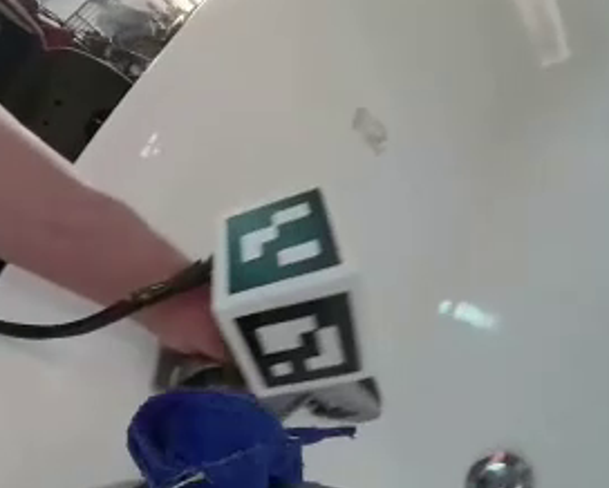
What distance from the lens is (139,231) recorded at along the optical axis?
0.180 meters

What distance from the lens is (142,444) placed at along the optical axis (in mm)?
86

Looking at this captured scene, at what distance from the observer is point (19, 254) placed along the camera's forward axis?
148 millimetres

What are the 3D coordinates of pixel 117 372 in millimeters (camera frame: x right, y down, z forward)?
(-133, 90, 206)

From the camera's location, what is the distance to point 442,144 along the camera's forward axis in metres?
0.535

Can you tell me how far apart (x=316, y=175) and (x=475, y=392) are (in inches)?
12.40

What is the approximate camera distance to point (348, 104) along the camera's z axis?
0.451 meters

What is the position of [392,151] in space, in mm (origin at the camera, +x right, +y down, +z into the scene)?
(122, -128, 483)

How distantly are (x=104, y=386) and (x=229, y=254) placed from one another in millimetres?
141

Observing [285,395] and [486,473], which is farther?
[486,473]

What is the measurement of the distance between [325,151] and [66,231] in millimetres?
325

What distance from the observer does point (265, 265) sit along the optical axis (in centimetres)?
15.3

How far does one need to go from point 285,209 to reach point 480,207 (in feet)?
1.578

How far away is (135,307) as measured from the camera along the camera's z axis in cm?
16.9

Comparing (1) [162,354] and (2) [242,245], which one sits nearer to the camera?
(2) [242,245]

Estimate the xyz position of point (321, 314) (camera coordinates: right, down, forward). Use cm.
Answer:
(0.8, 3.0, 14.6)

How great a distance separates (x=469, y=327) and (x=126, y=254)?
0.426m

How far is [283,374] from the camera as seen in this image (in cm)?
16.2

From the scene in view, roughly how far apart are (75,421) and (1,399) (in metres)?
0.053

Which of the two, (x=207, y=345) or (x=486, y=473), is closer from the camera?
(x=207, y=345)

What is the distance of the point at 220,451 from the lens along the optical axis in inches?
3.37
